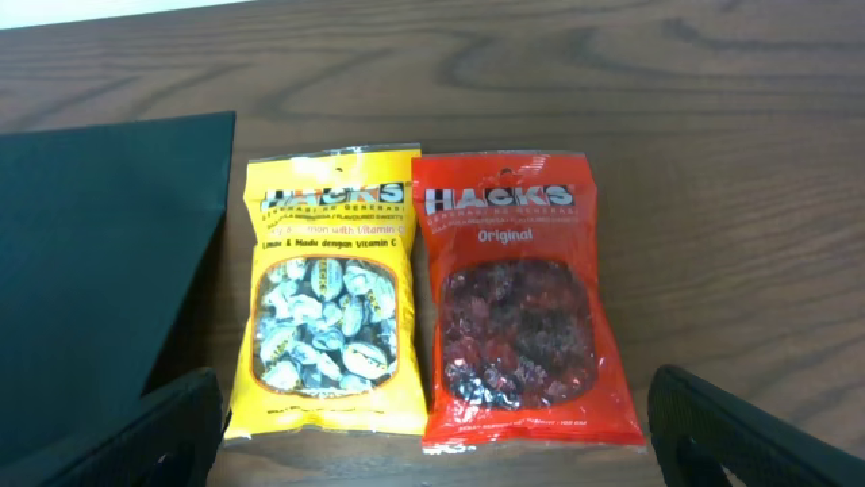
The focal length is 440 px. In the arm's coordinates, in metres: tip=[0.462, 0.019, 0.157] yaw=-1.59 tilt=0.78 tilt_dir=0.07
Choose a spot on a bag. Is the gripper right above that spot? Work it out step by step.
Bag: at (530, 384)
Going straight down, the gripper lands at: (452, 402)
Gap right in the picture ≈ 0.040 m
Gap up in the picture ≈ 0.010 m
Picture right, in the arm's axes = (cos(yaw), sin(yaw)) = (cos(-1.59), sin(-1.59)) = (-0.019, -1.000)
Picture up, in the arm's axes = (-sin(yaw), cos(yaw)) = (1.000, -0.019)
Move = gap right × picture right + gap up × picture up = 0.040 × (-0.019, -1.000) + 0.010 × (1.000, -0.019) = (0.009, -0.040) m
Target = tip + move = (0.462, 0.019) + (0.009, -0.040) = (0.471, -0.021) m
Distance to move = √(0.009² + (-0.040)²) = 0.041 m
Lined up (within 0.02 m)? 0.041 ≥ 0.02, so no
